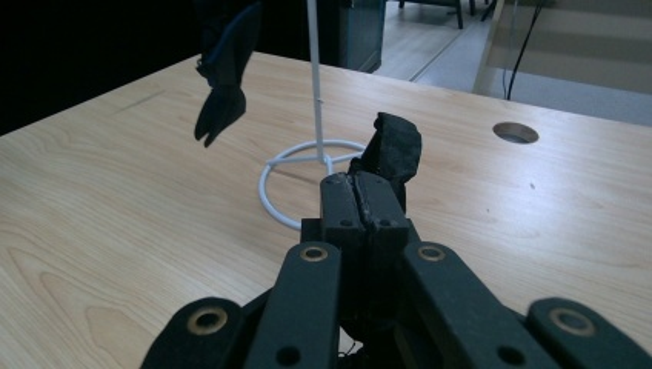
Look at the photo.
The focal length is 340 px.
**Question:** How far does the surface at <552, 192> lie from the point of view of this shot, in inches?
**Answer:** I'd say 12 in.

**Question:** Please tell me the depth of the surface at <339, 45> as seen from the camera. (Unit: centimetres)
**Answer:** The camera is 149 cm from the surface at <339, 45>.

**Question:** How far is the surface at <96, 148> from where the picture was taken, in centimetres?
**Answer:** 39 cm.

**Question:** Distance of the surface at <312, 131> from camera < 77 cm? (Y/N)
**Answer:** Y

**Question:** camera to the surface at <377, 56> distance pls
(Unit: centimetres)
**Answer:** It's 203 cm away.

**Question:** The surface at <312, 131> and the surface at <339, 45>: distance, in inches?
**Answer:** Estimated: 48 in.

